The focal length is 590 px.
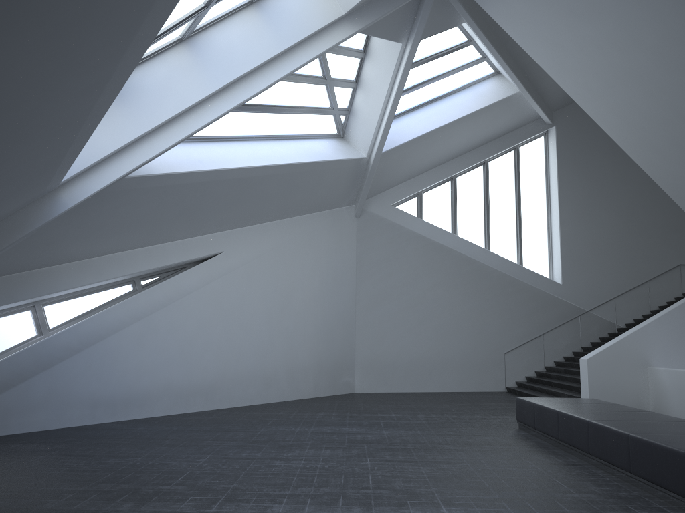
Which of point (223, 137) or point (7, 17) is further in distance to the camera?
point (223, 137)

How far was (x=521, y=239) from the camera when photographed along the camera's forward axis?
841 inches

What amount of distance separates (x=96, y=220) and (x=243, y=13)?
15.2 feet

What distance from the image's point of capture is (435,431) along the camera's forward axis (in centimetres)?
1062

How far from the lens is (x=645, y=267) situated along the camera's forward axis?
2202 centimetres

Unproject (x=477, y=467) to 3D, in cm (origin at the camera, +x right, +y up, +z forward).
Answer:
(171, -268, 750)

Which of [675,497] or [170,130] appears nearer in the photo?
[675,497]

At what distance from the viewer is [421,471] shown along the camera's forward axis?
726 cm

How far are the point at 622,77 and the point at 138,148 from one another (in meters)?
9.32

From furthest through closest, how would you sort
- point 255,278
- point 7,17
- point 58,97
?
point 255,278
point 58,97
point 7,17

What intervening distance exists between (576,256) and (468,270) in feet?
14.3

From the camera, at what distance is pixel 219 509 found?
5498 millimetres

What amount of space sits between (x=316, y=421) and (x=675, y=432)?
6653mm

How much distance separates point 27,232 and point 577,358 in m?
16.5

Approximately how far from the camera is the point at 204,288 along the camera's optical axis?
44.0 ft

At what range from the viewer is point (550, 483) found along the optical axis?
6725mm

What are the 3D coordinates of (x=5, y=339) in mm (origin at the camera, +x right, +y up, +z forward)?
(-5896, -1458, 10385)

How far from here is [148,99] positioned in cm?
1005

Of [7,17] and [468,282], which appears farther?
[468,282]

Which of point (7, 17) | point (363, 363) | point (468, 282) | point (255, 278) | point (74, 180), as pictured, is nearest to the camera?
point (7, 17)

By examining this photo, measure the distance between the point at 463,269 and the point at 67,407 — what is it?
1329 centimetres

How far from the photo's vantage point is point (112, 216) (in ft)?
36.4

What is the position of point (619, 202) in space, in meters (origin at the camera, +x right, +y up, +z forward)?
(10.33, 2.03, 22.10)
